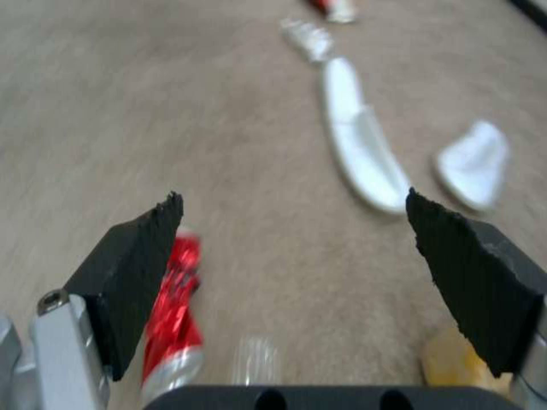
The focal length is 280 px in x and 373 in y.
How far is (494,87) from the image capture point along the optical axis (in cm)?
76.1

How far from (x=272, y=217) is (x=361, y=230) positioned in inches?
5.27

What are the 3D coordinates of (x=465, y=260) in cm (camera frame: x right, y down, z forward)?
(6.4, 1.4, 9.2)

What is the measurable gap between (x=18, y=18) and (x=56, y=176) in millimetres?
246

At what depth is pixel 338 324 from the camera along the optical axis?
0.33 m

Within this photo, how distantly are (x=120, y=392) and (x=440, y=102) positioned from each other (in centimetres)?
72.5

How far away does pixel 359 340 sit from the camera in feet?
1.08

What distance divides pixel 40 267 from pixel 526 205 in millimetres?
779

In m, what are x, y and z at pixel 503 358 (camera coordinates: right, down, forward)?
(0.066, 0.033, 0.079)

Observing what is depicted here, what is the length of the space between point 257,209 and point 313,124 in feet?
0.59

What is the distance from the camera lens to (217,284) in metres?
0.32

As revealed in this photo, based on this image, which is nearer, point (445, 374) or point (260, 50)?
point (445, 374)

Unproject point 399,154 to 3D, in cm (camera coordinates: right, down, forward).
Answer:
(23.2, -7.0, 51.2)

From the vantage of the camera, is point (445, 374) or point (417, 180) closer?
point (445, 374)

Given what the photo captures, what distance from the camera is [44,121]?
1.163 ft

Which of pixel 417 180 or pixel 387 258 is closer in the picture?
pixel 387 258

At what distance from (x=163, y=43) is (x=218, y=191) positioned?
255 millimetres

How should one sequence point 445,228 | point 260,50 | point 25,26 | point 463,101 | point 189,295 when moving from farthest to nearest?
point 463,101 → point 260,50 → point 25,26 → point 189,295 → point 445,228

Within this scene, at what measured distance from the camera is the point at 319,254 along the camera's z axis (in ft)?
1.21

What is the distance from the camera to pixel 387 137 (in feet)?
1.73

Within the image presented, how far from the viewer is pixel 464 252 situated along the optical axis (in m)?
0.09

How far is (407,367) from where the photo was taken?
32.7 cm

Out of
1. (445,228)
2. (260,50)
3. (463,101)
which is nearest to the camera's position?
(445,228)
